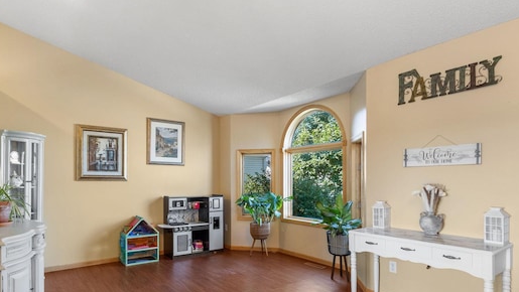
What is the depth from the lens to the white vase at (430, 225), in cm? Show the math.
Edge pixels: (419, 223), (444, 223)
Real span across the line of sight ~ 22.8 cm
Span in pixels = 444 - 419 = 25 px
Focal length ~ 310 px
Distance = focal length * real span / span in pixels = 310 * 22.8 / 25 = 282.7 cm
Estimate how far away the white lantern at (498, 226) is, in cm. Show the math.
Edge pixels: (497, 207), (497, 244)
Real span across the line of sight ~ 29.8 cm
Span in pixels = 244 - 207 = 37 px
Distance = focal length * real span / span in pixels = 310 * 29.8 / 37 = 249.7 cm
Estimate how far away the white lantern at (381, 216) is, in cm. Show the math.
Edge pixels: (381, 200), (381, 228)
Real span across the line of sight ~ 29.4 cm
Span in pixels = 228 - 200 = 28 px
Distance = focal length * real span / span in pixels = 310 * 29.4 / 28 = 325.5 cm
